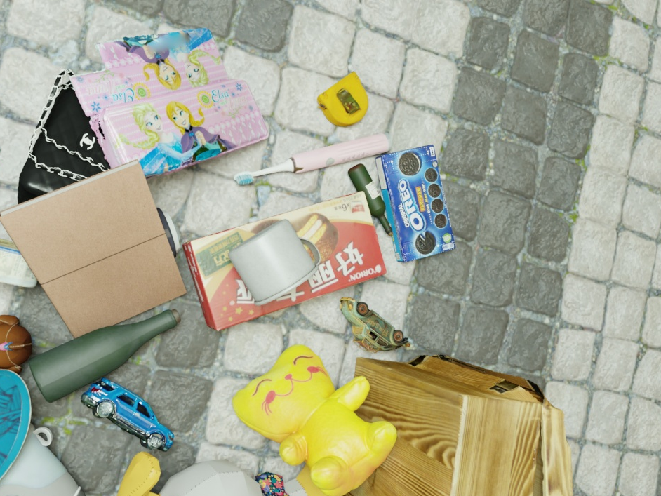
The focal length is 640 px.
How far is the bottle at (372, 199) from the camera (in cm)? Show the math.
Endpoints: (351, 167), (392, 234)
Physical size ~ 10.6 cm
Apparent size = sqrt((392 - 351)**2 + (234 - 167)**2) = 79 px
Depth = focal length * physical size / apparent size = 640 * 10.6 / 79 = 85.9 cm
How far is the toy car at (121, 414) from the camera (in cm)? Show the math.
Endpoints: (87, 389), (173, 442)
Physical size ~ 11.8 cm
Apparent size = sqrt((173 - 87)**2 + (442 - 389)**2) = 101 px
Depth = focal length * physical size / apparent size = 640 * 11.8 / 101 = 74.8 cm
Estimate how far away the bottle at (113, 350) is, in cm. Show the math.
Endpoints: (35, 382), (180, 317)
Physical size ~ 18.4 cm
Apparent size = sqrt((180 - 35)**2 + (382 - 317)**2) = 159 px
Depth = focal length * physical size / apparent size = 640 * 18.4 / 159 = 74.1 cm
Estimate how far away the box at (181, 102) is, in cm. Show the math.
Endpoints: (94, 135), (246, 83)
Physical size ~ 18.2 cm
Apparent size = sqrt((246 - 94)**2 + (135 - 83)**2) = 161 px
Depth = focal length * physical size / apparent size = 640 * 18.2 / 161 = 72.3 cm
